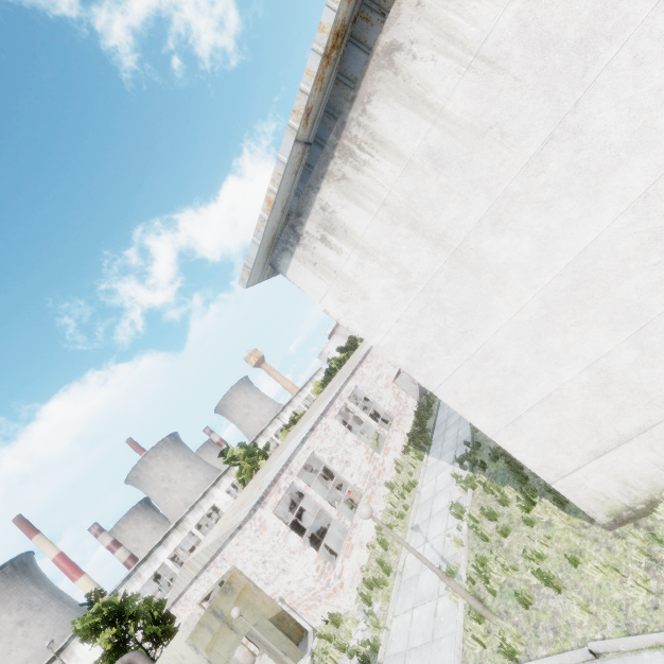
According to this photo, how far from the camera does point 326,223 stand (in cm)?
600

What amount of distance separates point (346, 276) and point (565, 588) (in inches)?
268

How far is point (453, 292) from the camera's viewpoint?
5.58 meters

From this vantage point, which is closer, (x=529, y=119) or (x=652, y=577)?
(x=529, y=119)

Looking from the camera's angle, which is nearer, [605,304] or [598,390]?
[605,304]

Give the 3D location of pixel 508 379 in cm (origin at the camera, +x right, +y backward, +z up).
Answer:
(301, -575, -80)

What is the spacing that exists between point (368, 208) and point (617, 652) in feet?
24.6

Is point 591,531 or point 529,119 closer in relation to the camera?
point 529,119

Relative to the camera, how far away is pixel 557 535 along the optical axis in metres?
6.92

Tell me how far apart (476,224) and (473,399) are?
3053 mm

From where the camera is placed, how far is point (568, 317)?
16.6 feet

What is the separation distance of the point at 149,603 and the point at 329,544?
54.6 ft

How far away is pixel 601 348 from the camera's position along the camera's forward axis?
503 cm

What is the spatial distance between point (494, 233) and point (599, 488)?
477 centimetres

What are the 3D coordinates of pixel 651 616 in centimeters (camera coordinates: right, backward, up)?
(450, -472, -400)

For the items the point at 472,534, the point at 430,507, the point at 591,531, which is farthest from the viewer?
the point at 430,507

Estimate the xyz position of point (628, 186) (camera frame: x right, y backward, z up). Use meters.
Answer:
(3.76, -4.25, 1.85)

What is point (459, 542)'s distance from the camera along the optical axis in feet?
29.2

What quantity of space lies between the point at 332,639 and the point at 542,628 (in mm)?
7646

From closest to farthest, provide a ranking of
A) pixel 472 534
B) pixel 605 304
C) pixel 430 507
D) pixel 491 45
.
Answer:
pixel 491 45
pixel 605 304
pixel 472 534
pixel 430 507

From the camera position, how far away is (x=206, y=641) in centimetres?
1252

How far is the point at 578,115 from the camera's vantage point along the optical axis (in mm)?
4196

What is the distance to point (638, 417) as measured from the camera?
5177mm
